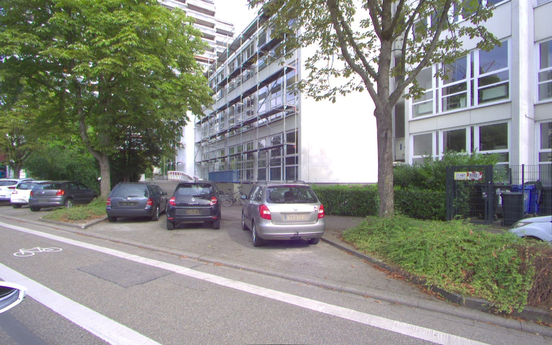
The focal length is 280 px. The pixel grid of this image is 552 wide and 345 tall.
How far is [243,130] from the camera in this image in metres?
22.8

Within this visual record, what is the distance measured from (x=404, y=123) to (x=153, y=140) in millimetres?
18341

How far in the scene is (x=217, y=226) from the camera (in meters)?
9.06

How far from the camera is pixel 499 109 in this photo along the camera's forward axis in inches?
529

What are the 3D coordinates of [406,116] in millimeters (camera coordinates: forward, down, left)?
(21147, -4390, -9728)

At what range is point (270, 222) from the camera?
6005mm

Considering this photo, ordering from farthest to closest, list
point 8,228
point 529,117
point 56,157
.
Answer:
point 56,157 → point 529,117 → point 8,228

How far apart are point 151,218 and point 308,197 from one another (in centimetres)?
750

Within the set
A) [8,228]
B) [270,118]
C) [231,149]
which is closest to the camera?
[8,228]

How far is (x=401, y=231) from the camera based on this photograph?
242 inches

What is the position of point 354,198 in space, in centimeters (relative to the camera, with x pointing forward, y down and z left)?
(1138, 81, -315)

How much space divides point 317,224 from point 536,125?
46.7ft

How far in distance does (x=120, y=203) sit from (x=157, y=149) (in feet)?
38.7

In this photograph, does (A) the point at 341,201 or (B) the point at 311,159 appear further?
(B) the point at 311,159

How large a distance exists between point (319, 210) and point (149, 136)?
16952 mm

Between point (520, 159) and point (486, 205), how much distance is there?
13.9ft

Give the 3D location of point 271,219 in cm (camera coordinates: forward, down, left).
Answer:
(602, 86, 11)

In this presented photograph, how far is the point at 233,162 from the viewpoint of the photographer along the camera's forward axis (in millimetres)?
24749

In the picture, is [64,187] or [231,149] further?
[231,149]

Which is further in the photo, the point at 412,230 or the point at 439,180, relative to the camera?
the point at 439,180

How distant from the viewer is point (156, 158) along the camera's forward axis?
2278 centimetres

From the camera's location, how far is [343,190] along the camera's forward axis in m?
12.0

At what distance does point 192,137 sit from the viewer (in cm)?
3054
